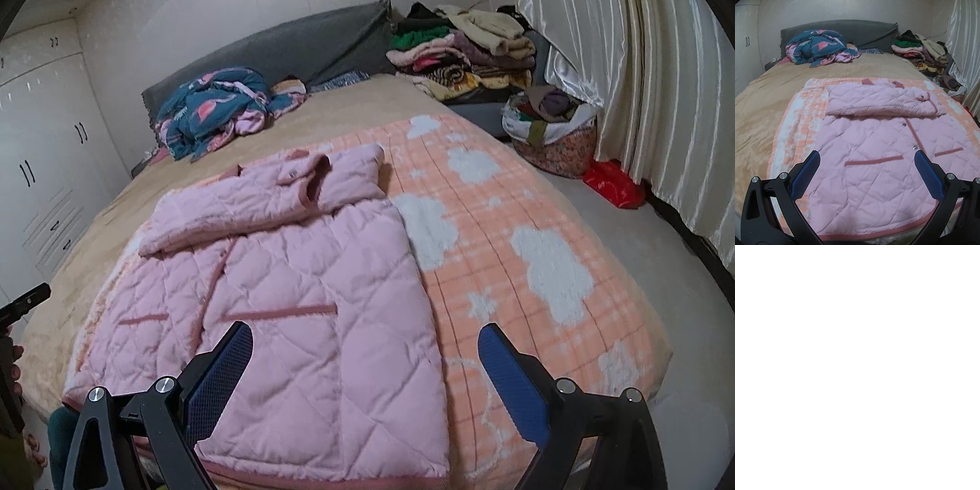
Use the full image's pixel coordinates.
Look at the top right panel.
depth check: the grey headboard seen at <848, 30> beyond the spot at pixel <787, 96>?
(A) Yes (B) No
A
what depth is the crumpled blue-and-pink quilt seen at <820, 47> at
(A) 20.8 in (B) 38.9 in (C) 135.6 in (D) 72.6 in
B
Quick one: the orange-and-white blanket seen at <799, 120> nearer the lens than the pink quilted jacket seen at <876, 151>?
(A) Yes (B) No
B
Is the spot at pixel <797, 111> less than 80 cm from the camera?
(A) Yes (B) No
A
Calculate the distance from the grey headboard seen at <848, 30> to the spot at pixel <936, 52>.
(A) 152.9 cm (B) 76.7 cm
A
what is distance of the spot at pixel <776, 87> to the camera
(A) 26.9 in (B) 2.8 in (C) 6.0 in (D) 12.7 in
A
